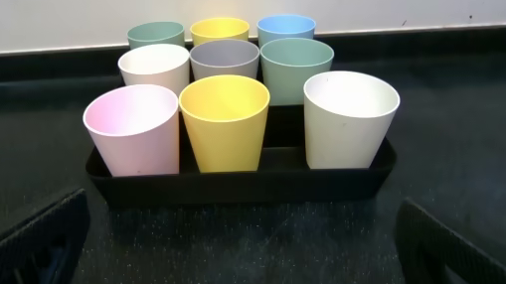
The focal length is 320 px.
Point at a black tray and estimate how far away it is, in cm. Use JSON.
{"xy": [242, 186], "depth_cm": 27.5}
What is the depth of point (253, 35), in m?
0.503
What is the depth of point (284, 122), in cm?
33.3
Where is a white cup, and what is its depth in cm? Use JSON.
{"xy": [349, 119], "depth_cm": 24.4}
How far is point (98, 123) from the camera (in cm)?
27.0
